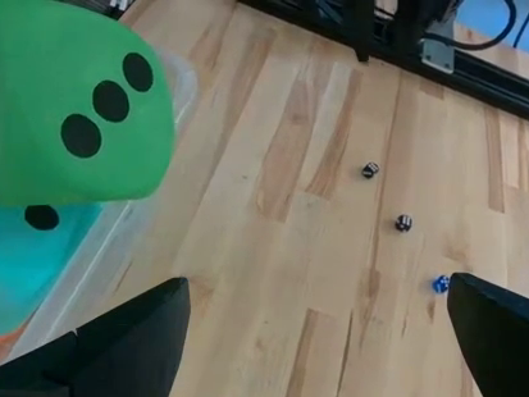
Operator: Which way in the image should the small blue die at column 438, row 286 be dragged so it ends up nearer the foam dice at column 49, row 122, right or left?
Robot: left
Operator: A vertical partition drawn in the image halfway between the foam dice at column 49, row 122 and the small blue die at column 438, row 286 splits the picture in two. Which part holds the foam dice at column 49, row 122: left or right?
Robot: left
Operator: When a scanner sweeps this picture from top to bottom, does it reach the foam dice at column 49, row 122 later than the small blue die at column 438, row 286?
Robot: no
